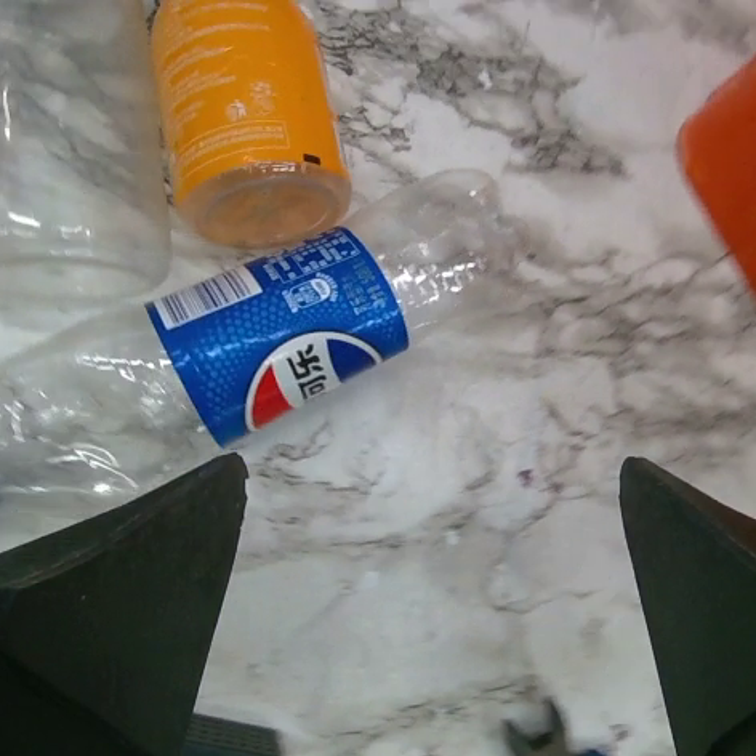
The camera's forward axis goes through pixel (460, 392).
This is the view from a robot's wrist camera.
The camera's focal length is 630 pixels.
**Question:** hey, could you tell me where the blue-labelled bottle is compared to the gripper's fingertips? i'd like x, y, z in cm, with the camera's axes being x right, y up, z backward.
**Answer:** (-11.9, 1.9, -9.6)

